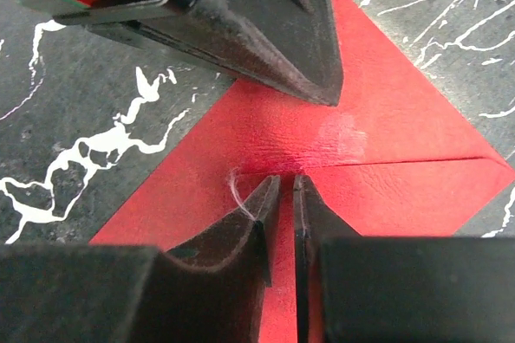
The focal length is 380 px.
How far ahead, along the approach direction, is the dark red paper envelope at pixel 403,165 from the gripper fingers?
For the fingertips to be even with the dark red paper envelope at pixel 403,165, the arm must advance 0.7 cm.
Which way is the dark red paper envelope at pixel 403,165, left or right of the gripper jaws?
Aligning the TCP with the dark red paper envelope at pixel 403,165 requires a shift to the right.
